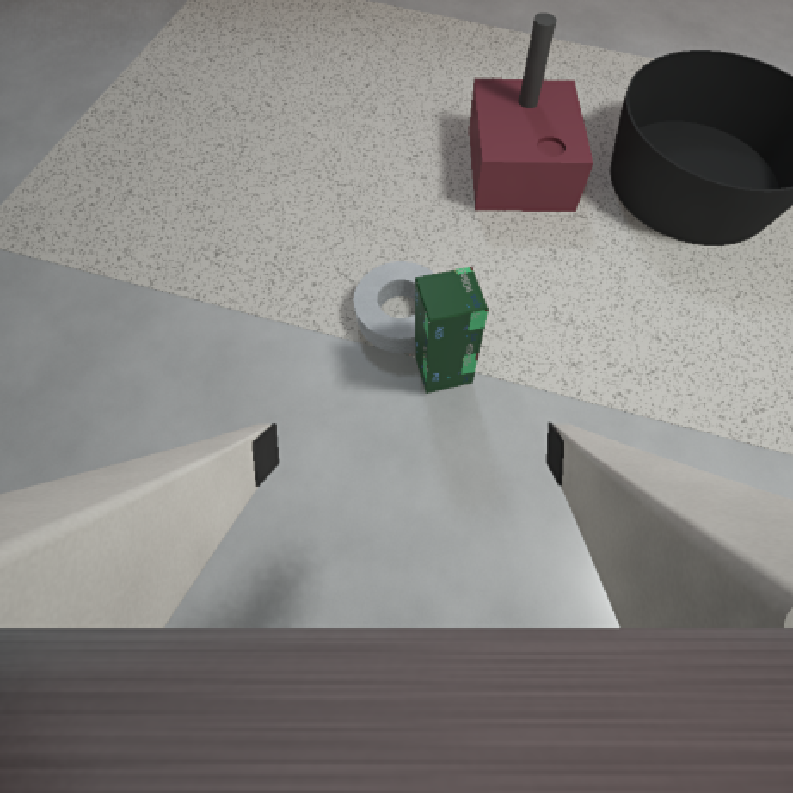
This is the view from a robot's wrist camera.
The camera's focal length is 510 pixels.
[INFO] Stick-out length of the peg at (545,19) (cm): 6.0
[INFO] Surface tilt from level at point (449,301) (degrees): 0
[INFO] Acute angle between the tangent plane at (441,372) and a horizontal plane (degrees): 90
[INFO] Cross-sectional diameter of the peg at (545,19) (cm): 1.5
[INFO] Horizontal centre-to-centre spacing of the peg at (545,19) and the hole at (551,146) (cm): 5.2
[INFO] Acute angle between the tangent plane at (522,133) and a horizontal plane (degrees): 0
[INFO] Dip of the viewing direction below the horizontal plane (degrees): 65
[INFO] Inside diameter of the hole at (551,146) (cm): 2.2
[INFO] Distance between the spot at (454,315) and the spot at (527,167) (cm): 17.7
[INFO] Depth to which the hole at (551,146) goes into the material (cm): 0.4
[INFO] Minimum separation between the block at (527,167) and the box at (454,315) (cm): 12.9
